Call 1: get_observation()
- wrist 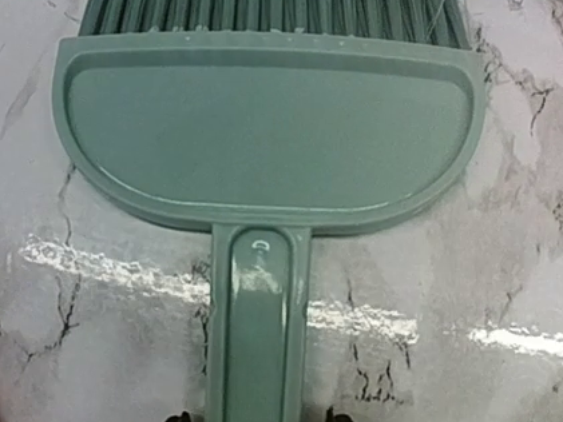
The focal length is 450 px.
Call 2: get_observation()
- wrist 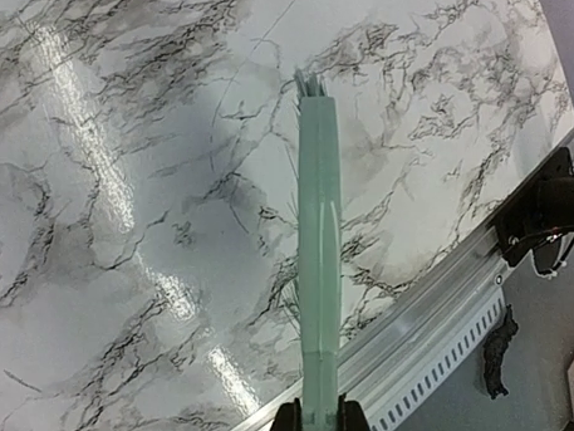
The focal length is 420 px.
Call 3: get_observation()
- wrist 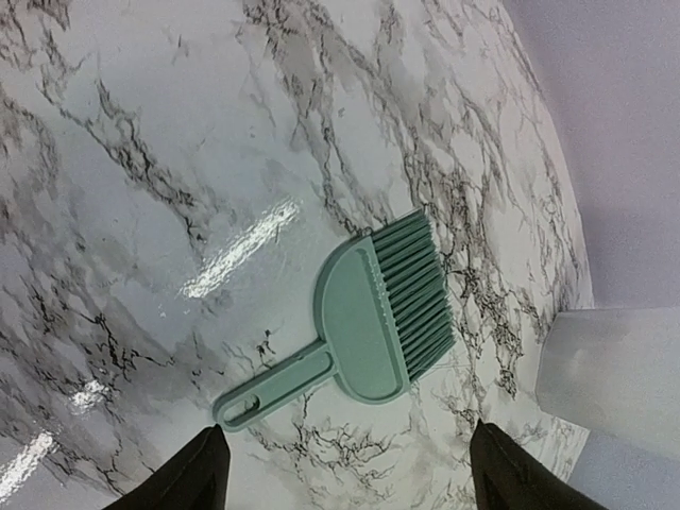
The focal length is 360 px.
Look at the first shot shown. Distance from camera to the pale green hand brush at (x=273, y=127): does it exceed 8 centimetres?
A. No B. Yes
B.
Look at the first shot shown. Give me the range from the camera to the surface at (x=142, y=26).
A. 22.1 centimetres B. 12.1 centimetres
B.
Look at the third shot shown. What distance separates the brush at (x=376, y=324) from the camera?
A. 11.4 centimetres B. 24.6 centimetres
B.
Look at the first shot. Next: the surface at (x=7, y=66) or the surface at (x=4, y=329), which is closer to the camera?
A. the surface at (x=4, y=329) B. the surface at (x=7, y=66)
A.
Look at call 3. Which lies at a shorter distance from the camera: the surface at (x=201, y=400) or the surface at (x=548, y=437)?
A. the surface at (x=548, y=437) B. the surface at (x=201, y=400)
B.
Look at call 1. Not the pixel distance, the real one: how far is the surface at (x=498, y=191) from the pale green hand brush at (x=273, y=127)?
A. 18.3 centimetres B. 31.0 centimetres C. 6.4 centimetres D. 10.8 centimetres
C.
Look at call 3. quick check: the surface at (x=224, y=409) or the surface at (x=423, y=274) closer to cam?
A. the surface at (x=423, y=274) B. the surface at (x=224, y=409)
B.
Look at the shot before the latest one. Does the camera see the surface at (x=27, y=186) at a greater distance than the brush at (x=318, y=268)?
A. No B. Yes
B.
